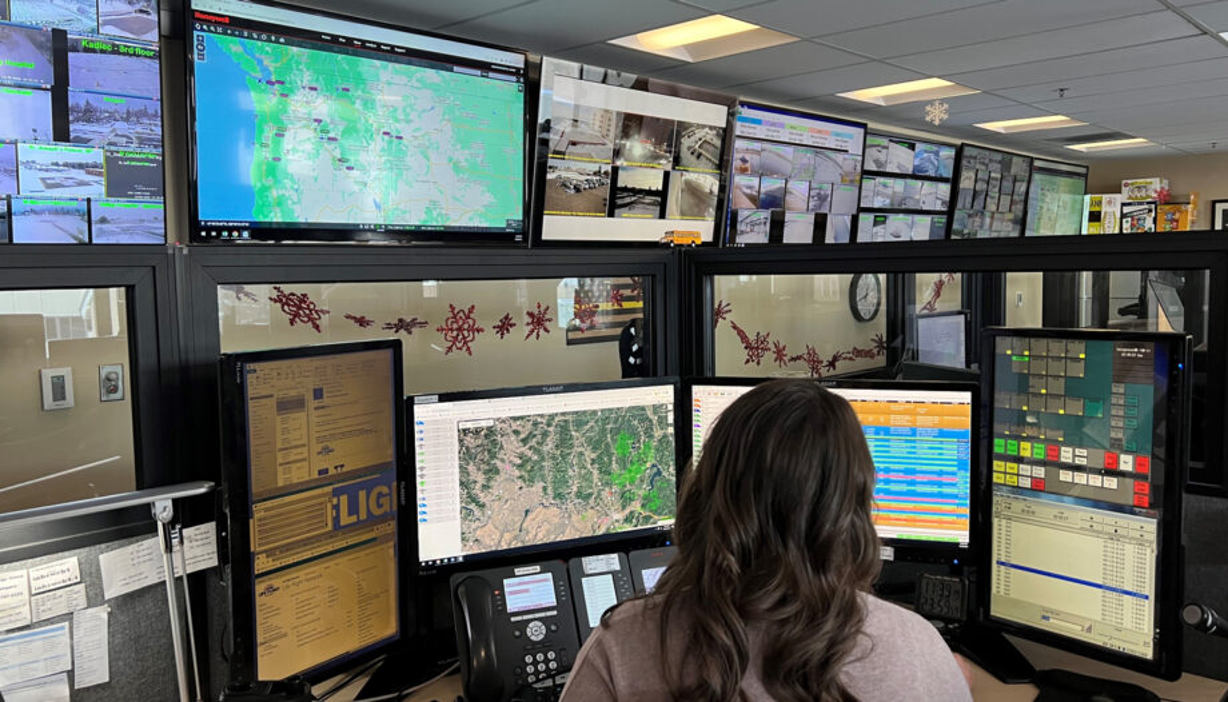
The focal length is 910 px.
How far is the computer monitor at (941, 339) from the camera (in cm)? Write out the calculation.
Edges: (942, 312), (942, 366)
Physical size: about 23.0 cm
Size in pixels = 366 - 312 = 54 px
Depth = focal length * physical size / size in pixels = 910 * 23.0 / 54 = 387.6 cm
